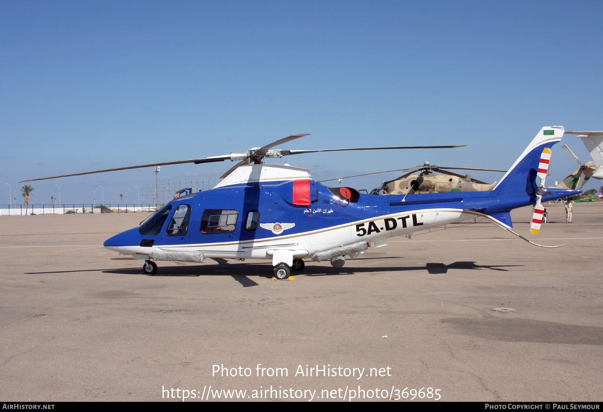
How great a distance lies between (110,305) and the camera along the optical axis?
802 cm

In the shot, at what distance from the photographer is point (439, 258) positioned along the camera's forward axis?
46.5ft

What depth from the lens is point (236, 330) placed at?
644 centimetres

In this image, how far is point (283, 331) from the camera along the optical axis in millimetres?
6312

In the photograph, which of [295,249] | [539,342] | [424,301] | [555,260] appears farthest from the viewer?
[555,260]

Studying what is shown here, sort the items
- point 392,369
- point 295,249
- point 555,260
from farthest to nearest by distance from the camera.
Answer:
point 555,260, point 295,249, point 392,369

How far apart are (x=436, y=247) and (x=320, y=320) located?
11629mm

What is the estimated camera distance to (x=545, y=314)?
23.1 ft

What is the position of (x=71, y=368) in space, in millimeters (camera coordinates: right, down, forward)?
(-2822, 1995, 4922)

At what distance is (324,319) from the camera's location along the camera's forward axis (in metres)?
6.96

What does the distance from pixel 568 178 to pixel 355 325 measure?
21.0 metres

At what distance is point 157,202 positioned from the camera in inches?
723

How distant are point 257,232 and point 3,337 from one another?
6141 millimetres

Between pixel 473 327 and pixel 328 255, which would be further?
pixel 328 255

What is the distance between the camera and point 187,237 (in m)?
11.3

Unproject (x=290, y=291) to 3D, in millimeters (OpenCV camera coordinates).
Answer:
(-266, 1975, 9281)

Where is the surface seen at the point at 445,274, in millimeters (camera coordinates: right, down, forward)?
(3969, 1883, 11047)

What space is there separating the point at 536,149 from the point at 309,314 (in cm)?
857

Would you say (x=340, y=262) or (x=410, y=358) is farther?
(x=340, y=262)

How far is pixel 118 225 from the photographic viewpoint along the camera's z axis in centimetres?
3750

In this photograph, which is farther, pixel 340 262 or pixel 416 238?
pixel 416 238

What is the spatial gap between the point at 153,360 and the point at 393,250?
13034 mm

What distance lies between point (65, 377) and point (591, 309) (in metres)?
8.49
